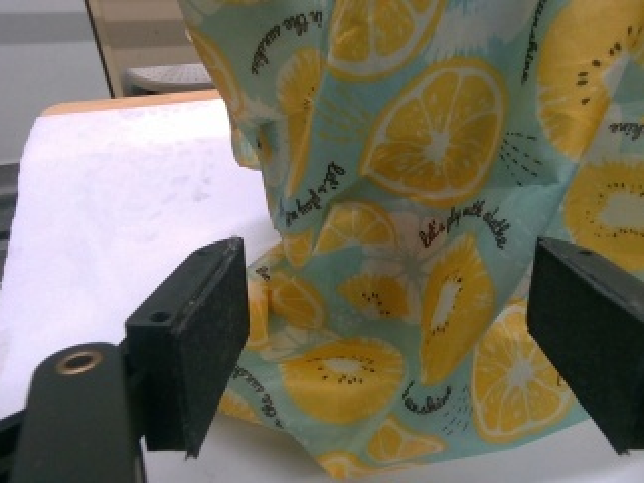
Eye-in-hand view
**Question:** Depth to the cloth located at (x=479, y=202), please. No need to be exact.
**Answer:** roughly 13 centimeters

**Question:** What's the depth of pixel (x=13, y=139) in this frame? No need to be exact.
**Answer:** roughly 128 centimeters

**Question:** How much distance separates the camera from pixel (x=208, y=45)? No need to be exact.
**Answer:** roughly 15 centimeters

